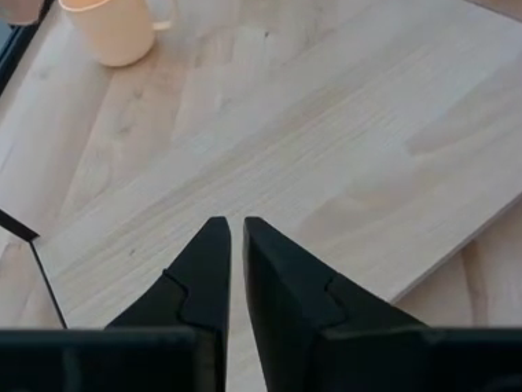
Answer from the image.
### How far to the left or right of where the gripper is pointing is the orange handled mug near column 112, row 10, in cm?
left 9.6

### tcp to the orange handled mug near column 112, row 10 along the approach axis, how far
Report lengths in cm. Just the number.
38.3

